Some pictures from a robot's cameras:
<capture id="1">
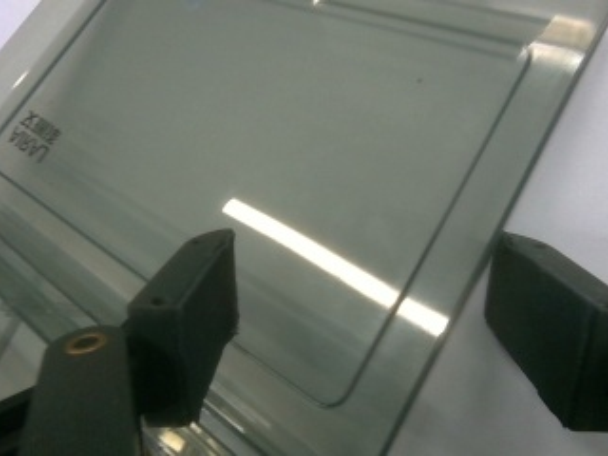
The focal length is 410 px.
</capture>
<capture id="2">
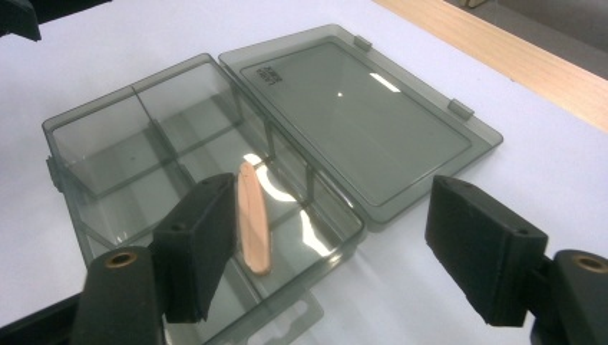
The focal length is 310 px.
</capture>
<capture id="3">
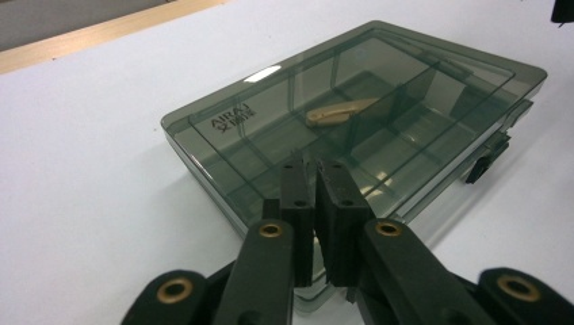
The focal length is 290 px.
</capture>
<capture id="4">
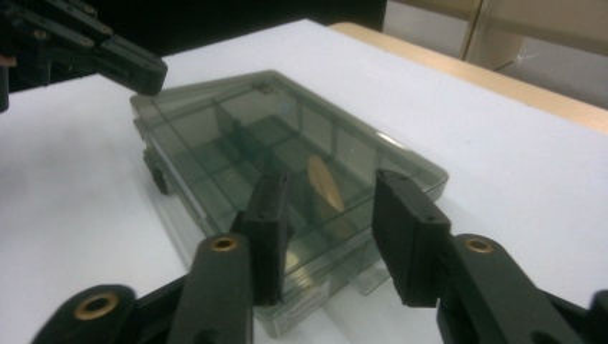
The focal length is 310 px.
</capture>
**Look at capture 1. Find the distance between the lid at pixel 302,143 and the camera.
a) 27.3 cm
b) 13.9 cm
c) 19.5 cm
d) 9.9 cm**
b

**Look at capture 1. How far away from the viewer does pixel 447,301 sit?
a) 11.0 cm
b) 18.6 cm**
a

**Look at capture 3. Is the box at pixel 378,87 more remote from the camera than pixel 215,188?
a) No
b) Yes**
b

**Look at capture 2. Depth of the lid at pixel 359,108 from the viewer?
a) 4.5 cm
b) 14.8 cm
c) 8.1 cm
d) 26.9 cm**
d

